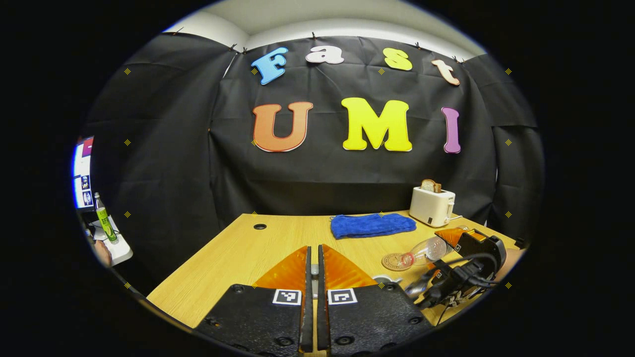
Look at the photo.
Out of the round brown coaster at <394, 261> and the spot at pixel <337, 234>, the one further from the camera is the spot at pixel <337, 234>.
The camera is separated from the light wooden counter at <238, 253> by 383 mm.
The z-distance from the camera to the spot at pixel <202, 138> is 641 mm.
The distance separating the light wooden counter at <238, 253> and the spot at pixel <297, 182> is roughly 431 mm.
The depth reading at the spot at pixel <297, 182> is 714 mm.
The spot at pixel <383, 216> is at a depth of 617 mm.
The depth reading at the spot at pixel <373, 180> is 688 mm.
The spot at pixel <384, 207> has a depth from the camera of 719 mm.
